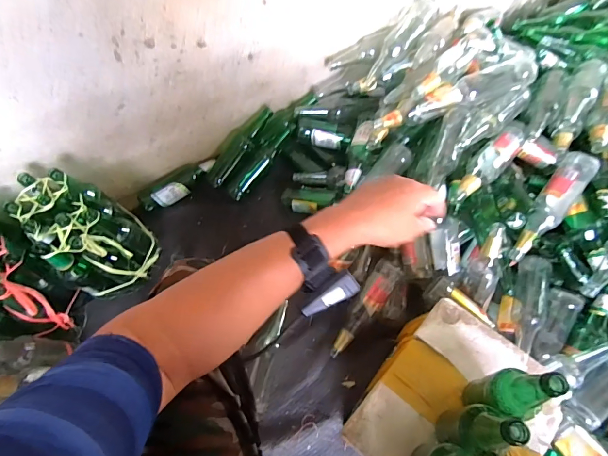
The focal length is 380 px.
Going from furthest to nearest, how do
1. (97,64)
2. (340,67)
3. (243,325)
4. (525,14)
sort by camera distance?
(525,14) → (340,67) → (97,64) → (243,325)

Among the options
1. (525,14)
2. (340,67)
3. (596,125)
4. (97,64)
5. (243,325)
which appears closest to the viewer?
(243,325)

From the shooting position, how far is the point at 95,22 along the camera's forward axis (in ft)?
2.255

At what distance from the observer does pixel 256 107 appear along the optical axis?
3.373ft

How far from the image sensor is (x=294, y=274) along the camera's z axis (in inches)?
16.31

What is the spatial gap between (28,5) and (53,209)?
1.269ft

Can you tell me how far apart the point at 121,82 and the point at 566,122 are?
0.933 m

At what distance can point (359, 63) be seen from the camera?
3.405 feet

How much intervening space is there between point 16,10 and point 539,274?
1.134 m

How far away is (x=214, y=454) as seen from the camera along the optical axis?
42.6cm

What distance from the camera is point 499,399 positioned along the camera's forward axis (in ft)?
1.676

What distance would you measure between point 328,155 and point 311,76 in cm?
21.7

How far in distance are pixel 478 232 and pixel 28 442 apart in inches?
36.14

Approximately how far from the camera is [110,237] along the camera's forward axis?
85.2cm

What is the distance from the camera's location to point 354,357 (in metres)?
0.888

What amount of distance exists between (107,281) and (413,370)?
0.726 metres

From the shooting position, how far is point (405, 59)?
0.956 metres

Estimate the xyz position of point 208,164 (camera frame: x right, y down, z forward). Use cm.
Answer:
(-26.7, -17.7, 107.0)

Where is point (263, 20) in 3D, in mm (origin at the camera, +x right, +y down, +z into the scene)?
(-87, -451, 835)

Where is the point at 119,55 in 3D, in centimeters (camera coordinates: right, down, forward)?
(-35.9, -33.7, 74.8)

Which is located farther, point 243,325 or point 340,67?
point 340,67

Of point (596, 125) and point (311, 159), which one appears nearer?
point (596, 125)

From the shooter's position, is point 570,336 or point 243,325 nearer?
point 243,325
